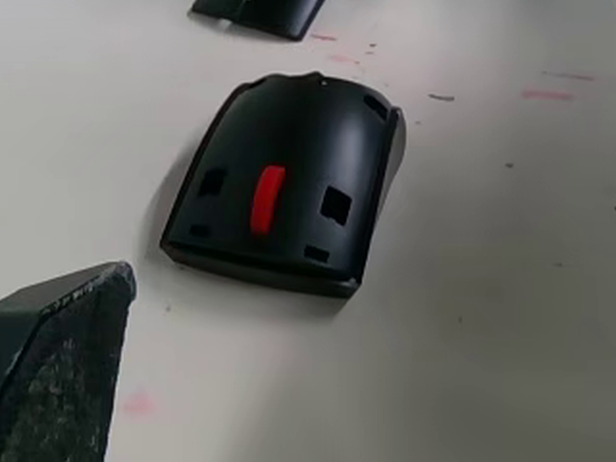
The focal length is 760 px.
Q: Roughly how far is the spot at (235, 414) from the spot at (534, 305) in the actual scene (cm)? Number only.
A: 8.8
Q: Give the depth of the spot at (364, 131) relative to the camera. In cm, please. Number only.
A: 23.1
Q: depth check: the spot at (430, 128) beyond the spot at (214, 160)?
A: Yes
